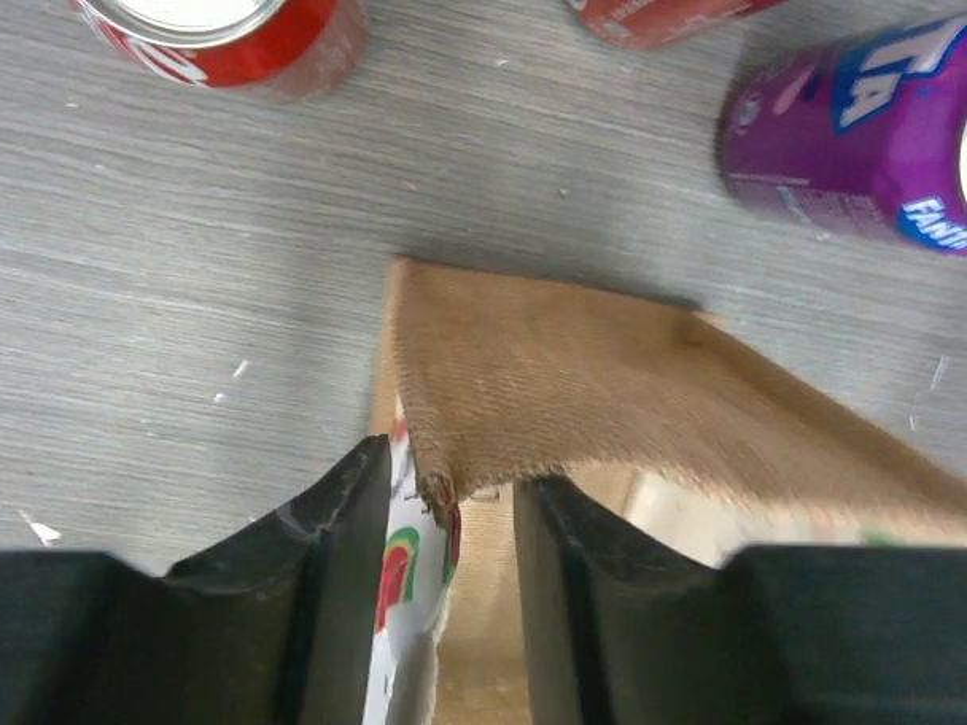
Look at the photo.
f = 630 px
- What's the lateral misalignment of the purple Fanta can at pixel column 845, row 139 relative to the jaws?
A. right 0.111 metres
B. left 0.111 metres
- A. right 0.111 metres
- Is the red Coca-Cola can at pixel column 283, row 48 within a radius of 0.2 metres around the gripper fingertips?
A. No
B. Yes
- B. Yes
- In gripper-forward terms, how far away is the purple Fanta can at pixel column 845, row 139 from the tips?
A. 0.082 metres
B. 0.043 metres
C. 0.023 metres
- A. 0.082 metres
